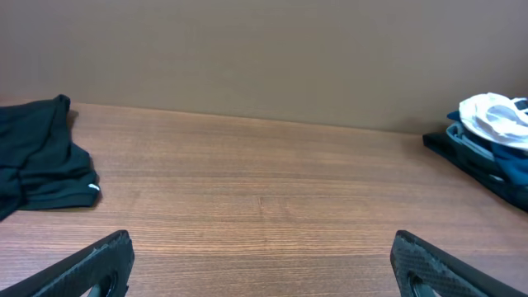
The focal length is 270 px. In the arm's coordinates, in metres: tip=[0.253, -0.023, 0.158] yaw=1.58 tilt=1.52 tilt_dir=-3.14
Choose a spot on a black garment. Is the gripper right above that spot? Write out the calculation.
Black garment: at (48, 176)
Going straight down, the gripper lands: below the image
Gap right in the image: about -0.244 m
Gap up in the image: about 0.199 m
Image right, in the arm's axes = (cos(yaw), sin(yaw)) = (cos(1.58), sin(1.58)) = (-0.009, 1.000)
Image up, in the arm's axes = (-sin(yaw), cos(yaw)) = (-1.000, -0.009)
Move = gap right * image right + gap up * image up = -0.244 * (-0.009, 1.000) + 0.199 * (-1.000, -0.009) = (-0.197, -0.246) m
New position = tip + move = (0.253, -0.023) + (-0.197, -0.246) = (0.056, -0.269) m
Length of the move = sqrt((-0.197)^2 + (-0.246)^2) = 0.315 m
Lined up (within 0.02 m)? 0.315 >= 0.02, so no
